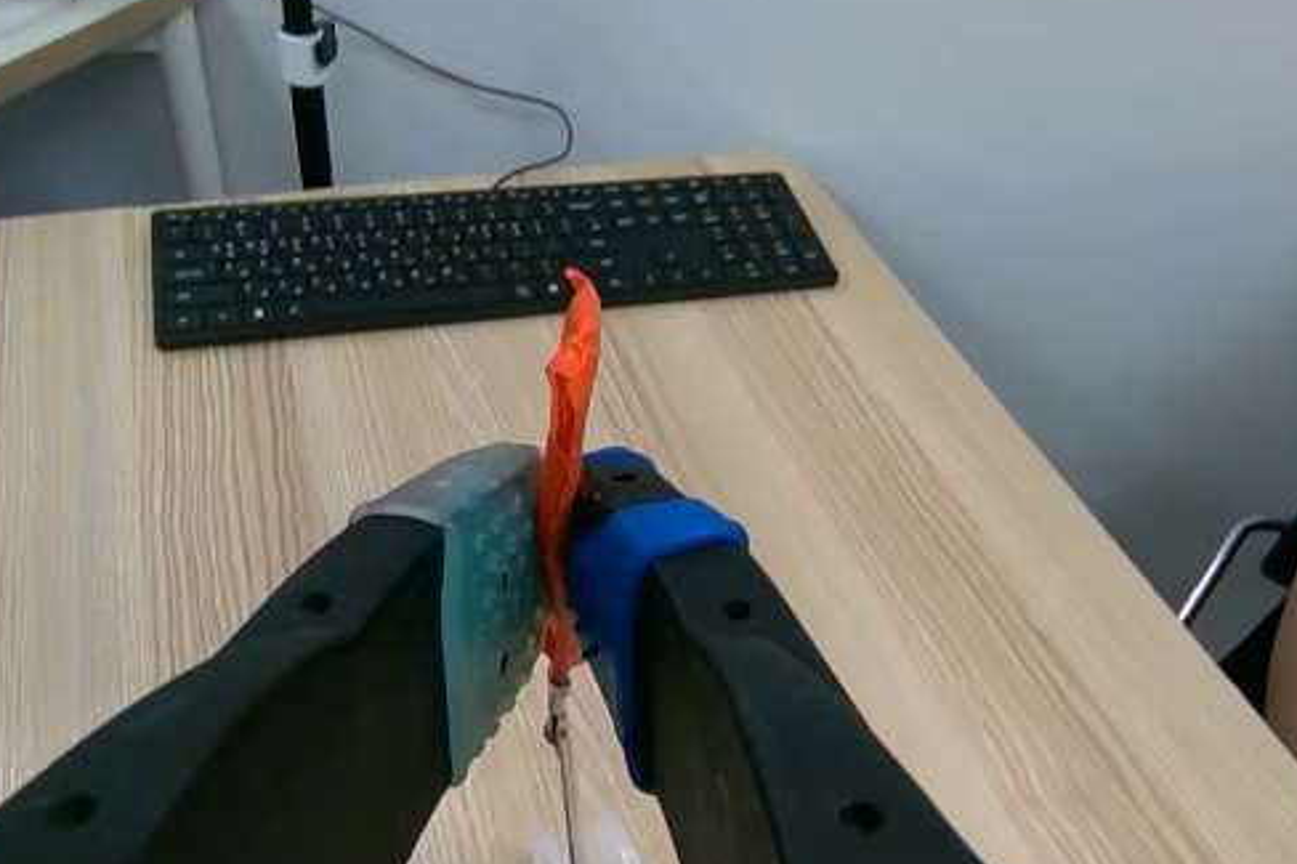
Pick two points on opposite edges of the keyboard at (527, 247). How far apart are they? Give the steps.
True size ≈ 41.7 cm
Edge pixels: (151, 281), (805, 222)
Size in pixels = √((805 - 151)² + (281 - 222)²) = 657 px
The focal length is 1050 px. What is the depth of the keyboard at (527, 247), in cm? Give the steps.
Depth = focal length × true size / size in pixels = 1050 × 41.7 / 657 = 66.6 cm
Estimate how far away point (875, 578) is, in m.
0.53
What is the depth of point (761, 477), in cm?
56.9
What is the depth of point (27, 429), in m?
0.52
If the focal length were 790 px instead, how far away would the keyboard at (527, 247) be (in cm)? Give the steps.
Depth = focal length × true size / size in pixels = 790 × 41.7 / 657 = 50.1 cm
